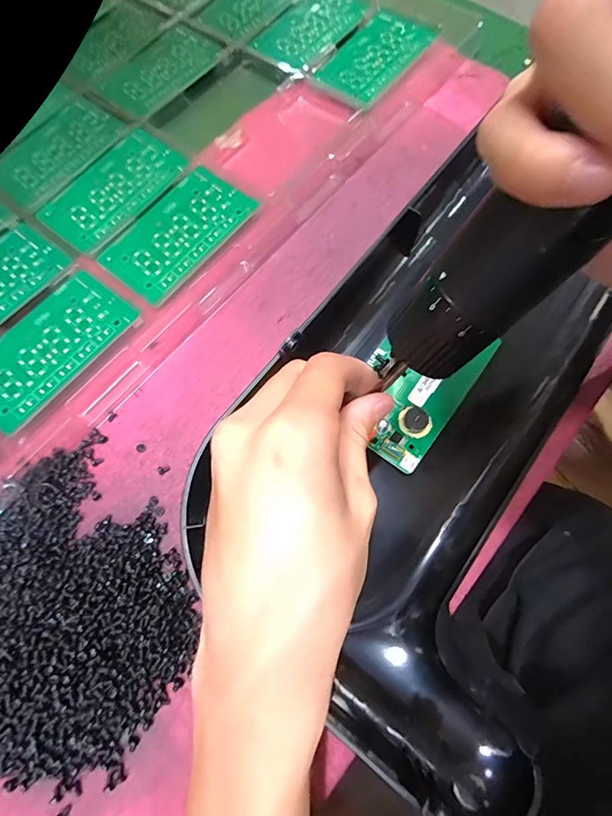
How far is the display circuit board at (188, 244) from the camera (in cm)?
29.3
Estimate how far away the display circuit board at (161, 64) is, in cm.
35.3
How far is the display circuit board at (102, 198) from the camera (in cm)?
30.9
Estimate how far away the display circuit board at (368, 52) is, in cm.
34.6
